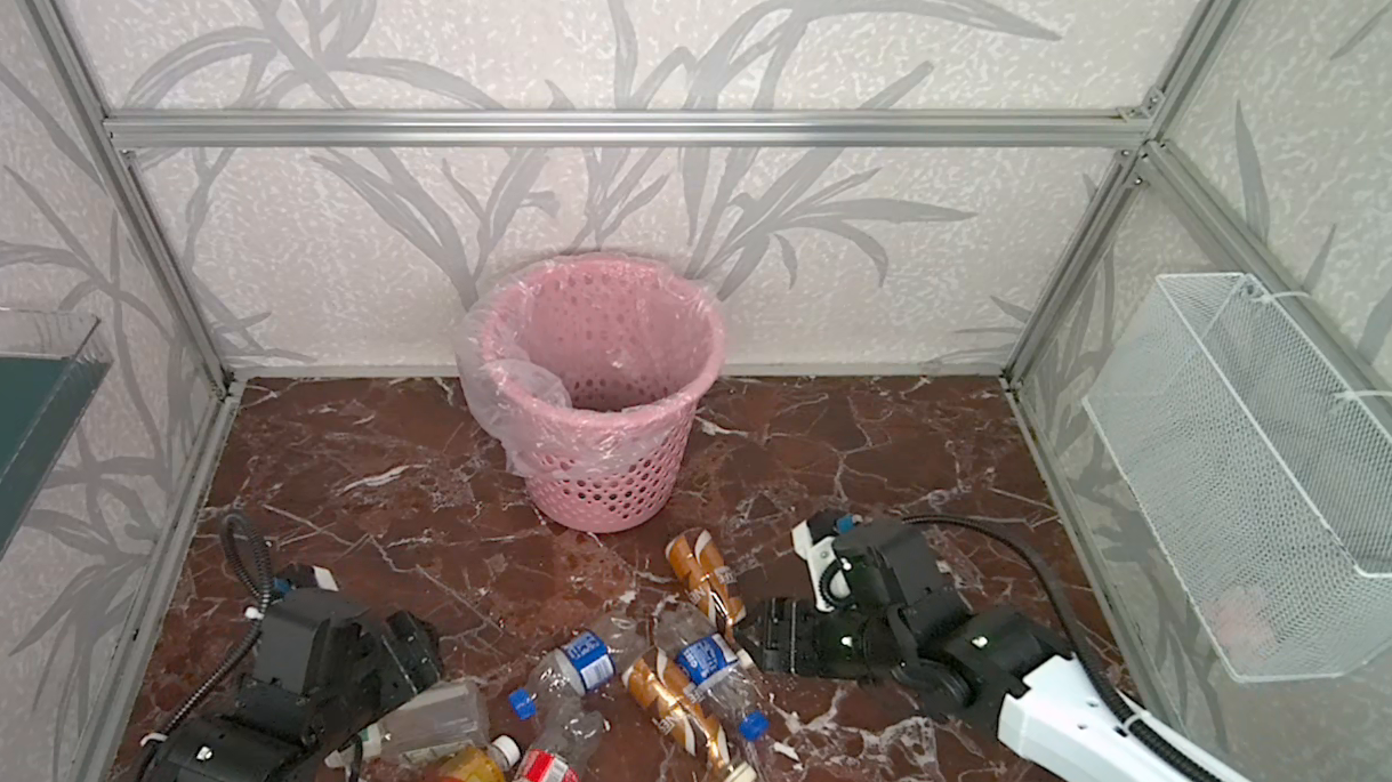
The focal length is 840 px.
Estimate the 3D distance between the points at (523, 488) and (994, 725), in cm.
65.6
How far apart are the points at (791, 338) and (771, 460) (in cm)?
21.9
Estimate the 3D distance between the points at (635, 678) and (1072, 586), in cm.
56.1
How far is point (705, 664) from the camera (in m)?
0.901
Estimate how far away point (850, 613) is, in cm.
70.2
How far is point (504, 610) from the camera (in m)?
0.995
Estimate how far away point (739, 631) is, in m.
0.792
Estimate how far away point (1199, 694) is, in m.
0.929
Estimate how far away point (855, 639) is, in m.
0.678
